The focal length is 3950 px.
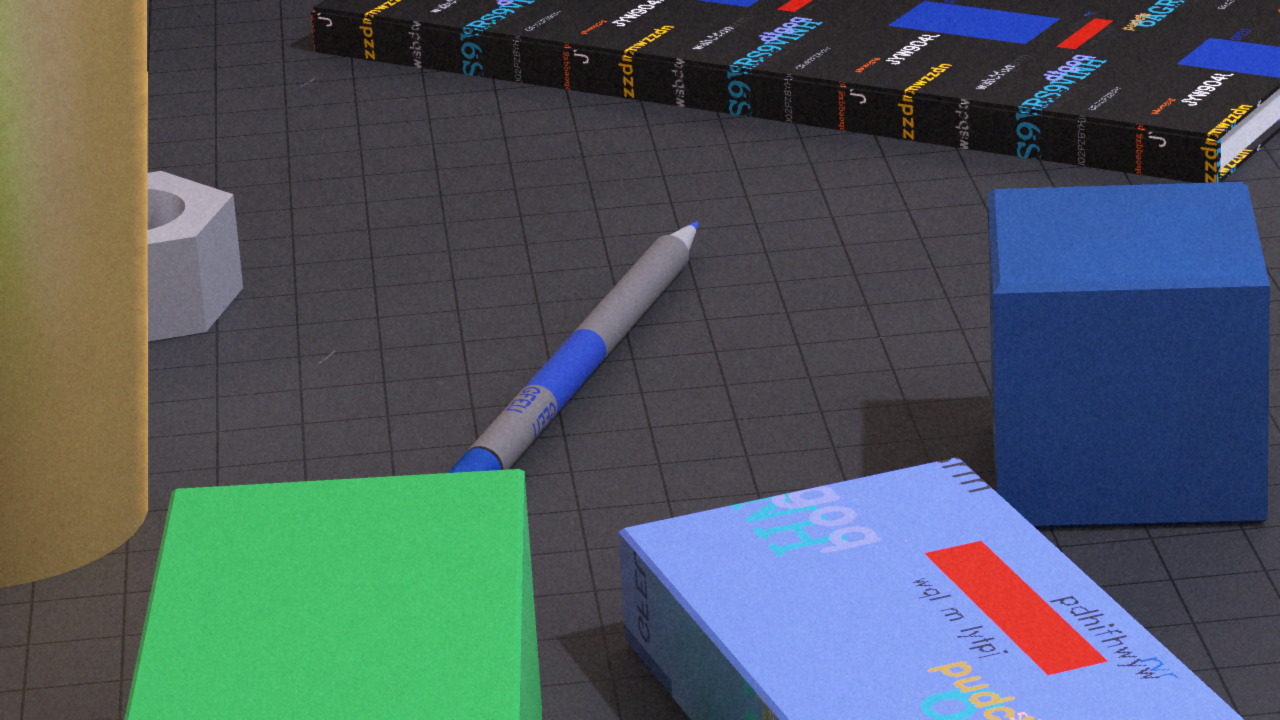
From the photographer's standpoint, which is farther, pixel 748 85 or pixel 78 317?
pixel 748 85

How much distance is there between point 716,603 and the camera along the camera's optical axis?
1.992 ft

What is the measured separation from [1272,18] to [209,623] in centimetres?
38.7

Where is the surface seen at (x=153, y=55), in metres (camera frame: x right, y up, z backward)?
(-0.114, 0.071, -0.924)

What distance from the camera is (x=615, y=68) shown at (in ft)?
2.879

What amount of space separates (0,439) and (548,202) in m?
0.192

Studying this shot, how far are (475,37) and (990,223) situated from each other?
24.0cm

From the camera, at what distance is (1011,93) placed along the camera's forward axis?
837mm

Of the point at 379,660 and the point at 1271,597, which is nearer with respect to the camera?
the point at 379,660

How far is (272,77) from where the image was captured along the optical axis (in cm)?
90.5

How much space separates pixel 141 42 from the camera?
0.657m

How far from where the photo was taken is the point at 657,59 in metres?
0.872

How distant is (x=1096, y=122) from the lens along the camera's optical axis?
2.694 ft

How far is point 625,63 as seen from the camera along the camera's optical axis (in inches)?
34.48

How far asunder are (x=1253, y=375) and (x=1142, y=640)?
0.083 m

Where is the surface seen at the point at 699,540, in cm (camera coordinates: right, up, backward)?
(0.9, -2.9, -62.8)

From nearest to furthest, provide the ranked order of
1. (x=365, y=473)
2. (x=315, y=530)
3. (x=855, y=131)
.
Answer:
1. (x=315, y=530)
2. (x=365, y=473)
3. (x=855, y=131)
